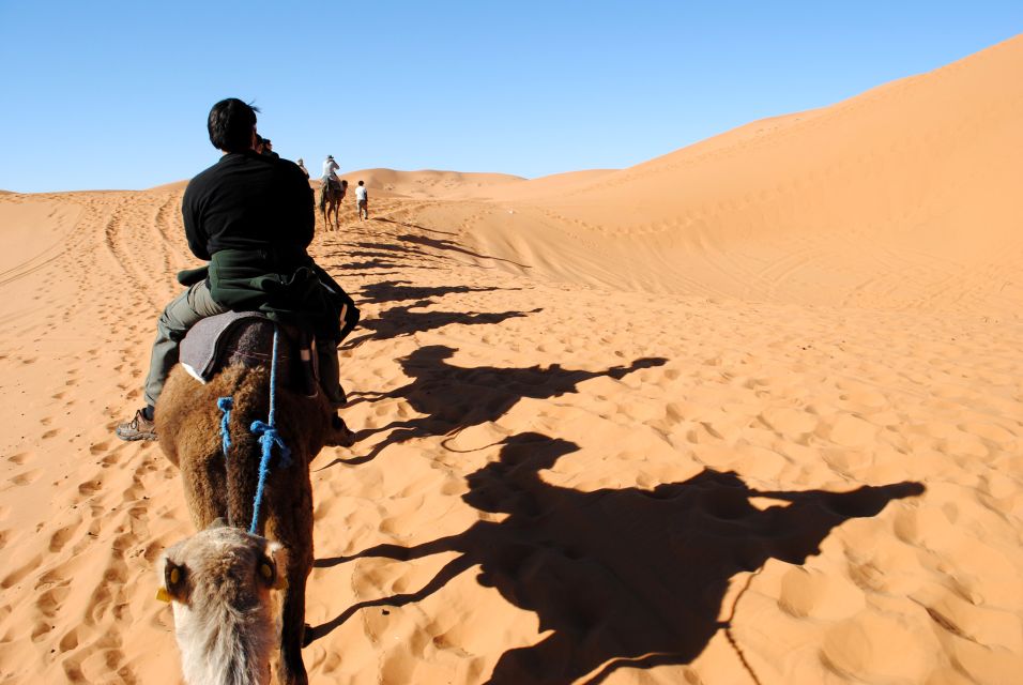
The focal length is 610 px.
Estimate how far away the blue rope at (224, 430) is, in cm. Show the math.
Edges: (226, 396), (225, 456)
Physical size ~ 22.7 cm
Size in the image = sqrt((226 - 225)**2 + (456 - 396)**2) = 60 px
Distance = focal length * physical size / size in the image = 610 * 22.7 / 60 = 230.8 cm
